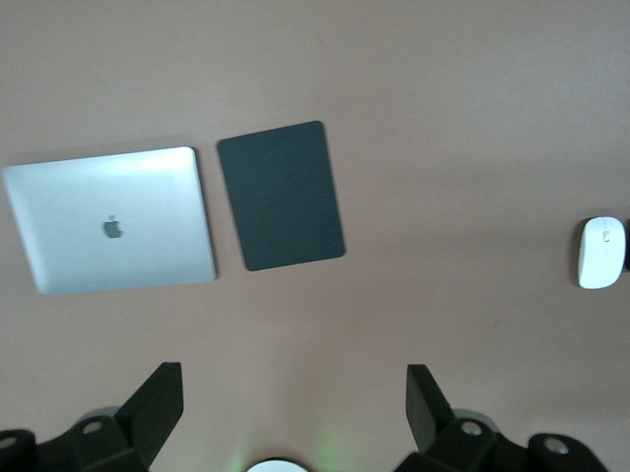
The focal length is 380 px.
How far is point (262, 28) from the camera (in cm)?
52.3
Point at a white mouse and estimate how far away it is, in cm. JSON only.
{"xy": [602, 250], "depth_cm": 55.9}
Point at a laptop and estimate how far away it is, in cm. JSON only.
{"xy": [114, 221], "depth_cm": 59.1}
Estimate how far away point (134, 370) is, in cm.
66.8
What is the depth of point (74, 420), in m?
0.701
